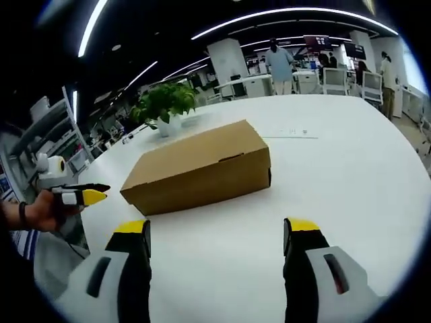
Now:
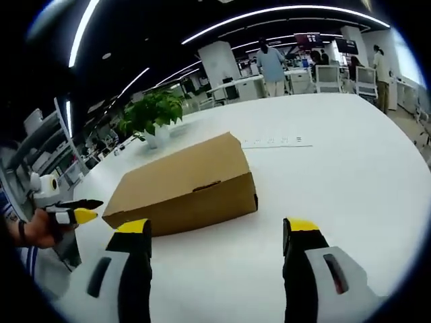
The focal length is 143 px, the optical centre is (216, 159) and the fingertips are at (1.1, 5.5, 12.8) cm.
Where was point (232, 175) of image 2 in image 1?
[251, 149]
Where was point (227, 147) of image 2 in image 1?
[244, 131]
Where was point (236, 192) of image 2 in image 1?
[254, 165]
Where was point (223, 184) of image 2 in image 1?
[244, 156]
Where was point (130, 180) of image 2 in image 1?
[150, 158]
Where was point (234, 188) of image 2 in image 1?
[252, 162]
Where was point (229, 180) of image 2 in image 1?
[250, 153]
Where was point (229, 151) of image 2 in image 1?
[245, 133]
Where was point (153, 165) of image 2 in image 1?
[170, 146]
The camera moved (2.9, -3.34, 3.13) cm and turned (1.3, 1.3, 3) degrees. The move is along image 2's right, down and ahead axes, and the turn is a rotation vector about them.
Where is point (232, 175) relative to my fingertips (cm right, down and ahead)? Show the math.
In image 1: (251, 149)
Lens distortion: small
Corrected for the turn = (251, 149) rotated by (-1.3, -1.3, -3) degrees = (247, 151)
Shift in y = 151 - 175 = -24 px
Pixels from centre = 151 - 159 = -8 px
Depth = (focal length * move down - pixels from centre * move ahead) / shift = (143 * (-3.34) - (-8) * 3.13) / (-24) = (-477.62 - (-25.04)) / (-24) = -452.58 / (-24) = 18.9 cm
Right of the camera = (x - centre x) * depth / focal length = (232 - 216) * 18.9 / 143 = 2.1 cm
Down from the camera = (y - centre y) * depth / focal length = (175 - 159) * 18.9 / 143 = 2.1 cm
From the fingertips = (right, down, depth) - fingertips = (2.1, 2.1, 18.9) - (1.1, 5.5, 12.8) = (1.0, -3.4, 6.1) cm
Between the fingers? no
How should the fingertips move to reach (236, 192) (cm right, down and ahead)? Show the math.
In image 1: (254, 165)
Lens distortion: small
Corrected for the turn = (254, 165) rotated by (-1.3, -1.3, -3) degrees = (251, 166)
Shift in y = 166 - 192 = -26 px
Pixels from centre = 166 - 159 = 7 px
Depth = (focal length * move down - pixels from centre * move ahead) / shift = (143 * (-3.34) - 7 * 3.13) / (-26) = (-477.62 - 21.91) / (-26) = -499.53 / (-26) = 19.2 cm
Right of the camera = (x - centre x) * depth / focal length = (236 - 216) * 19.2 / 143 = 2.7 cm
Down from the camera = (y - centre y) * depth / focal length = (192 - 159) * 19.2 / 143 = 4.4 cm
From the fingertips = (right, down, depth) - fingertips = (2.7, 4.4, 19.2) - (1.1, 5.5, 12.8) = (1.6, -1.1, 6.4) cm
Between the fingers? no
